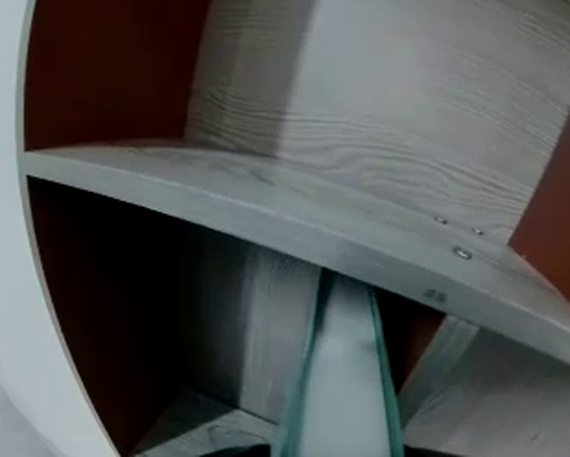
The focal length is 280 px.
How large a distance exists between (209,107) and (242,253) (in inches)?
4.96

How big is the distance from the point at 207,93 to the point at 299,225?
0.199m

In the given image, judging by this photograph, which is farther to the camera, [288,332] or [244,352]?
[244,352]

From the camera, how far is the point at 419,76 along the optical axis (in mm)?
172

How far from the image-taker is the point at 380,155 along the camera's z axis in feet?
0.632

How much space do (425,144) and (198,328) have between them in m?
0.289

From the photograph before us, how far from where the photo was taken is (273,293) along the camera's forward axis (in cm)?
25.6

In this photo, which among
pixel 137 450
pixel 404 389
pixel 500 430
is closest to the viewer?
pixel 404 389

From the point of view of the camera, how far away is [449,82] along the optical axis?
165mm

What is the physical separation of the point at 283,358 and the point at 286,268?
0.105 m

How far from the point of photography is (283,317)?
0.849ft

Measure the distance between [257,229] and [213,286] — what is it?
0.707 ft

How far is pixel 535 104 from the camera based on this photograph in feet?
0.470

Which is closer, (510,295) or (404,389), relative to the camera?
(510,295)

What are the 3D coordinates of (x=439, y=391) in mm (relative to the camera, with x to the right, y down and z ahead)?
(151, 154, 211)

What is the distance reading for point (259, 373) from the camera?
290mm

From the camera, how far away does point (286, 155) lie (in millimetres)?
220

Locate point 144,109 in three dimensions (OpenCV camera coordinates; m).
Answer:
(-0.097, -0.086, 0.194)

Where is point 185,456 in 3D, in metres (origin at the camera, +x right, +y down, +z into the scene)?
(-0.125, 0.244, 0.241)

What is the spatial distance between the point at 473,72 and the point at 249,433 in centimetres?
41.3

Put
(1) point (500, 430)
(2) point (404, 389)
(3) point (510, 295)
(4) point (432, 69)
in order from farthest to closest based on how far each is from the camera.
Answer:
1. (1) point (500, 430)
2. (4) point (432, 69)
3. (2) point (404, 389)
4. (3) point (510, 295)

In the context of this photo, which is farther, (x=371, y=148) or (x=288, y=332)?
(x=288, y=332)

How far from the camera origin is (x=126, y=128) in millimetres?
185
